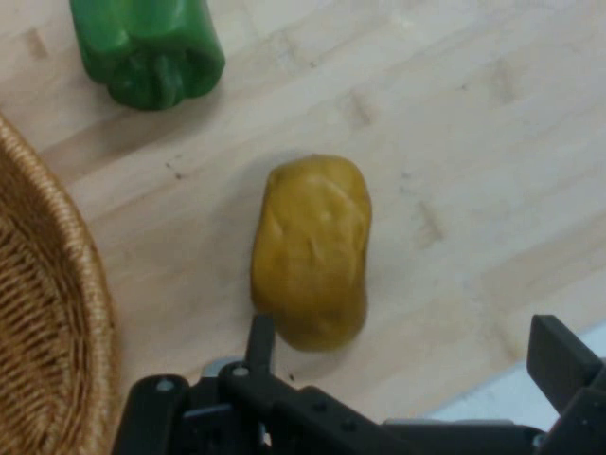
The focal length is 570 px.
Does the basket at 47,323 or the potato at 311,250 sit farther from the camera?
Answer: basket
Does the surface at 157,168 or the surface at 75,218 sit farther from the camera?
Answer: surface at 157,168
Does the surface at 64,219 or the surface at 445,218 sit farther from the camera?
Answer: surface at 445,218
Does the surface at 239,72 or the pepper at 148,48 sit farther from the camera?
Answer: surface at 239,72
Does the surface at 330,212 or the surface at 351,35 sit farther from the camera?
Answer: surface at 351,35
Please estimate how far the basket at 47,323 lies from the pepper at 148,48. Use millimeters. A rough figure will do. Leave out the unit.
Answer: 149
